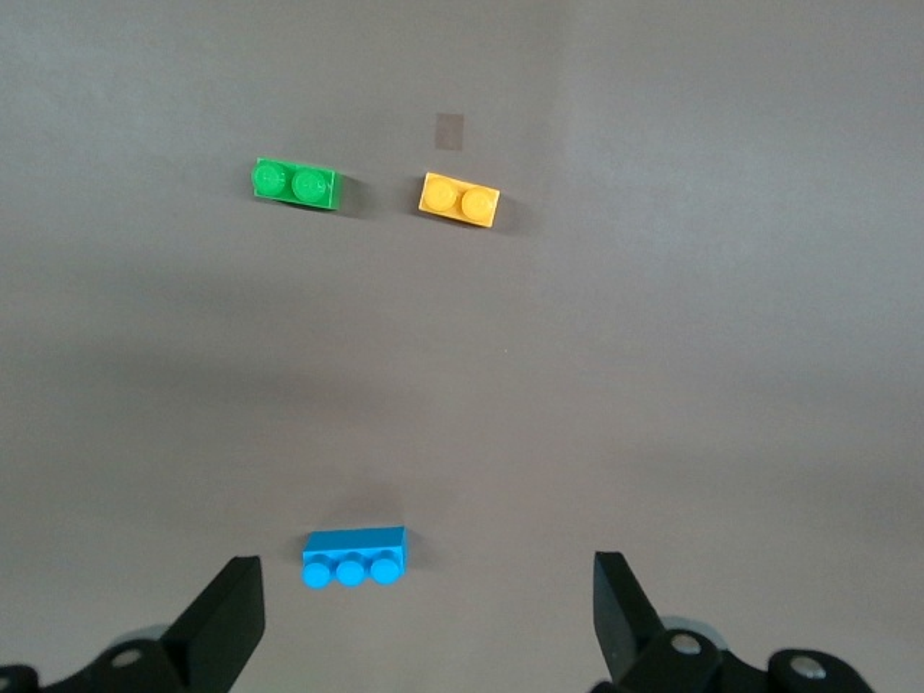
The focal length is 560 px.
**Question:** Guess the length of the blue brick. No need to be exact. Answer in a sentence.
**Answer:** Tip to tip, the blue brick measures about 10 centimeters.

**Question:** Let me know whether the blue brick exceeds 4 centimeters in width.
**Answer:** Yes.

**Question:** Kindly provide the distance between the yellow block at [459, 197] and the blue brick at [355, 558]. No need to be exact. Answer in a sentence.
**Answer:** The distance of the yellow block from the blue brick is about 34 centimeters.

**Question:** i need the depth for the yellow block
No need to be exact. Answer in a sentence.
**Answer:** Looking through the camera, the yellow block is about 46 centimeters away.

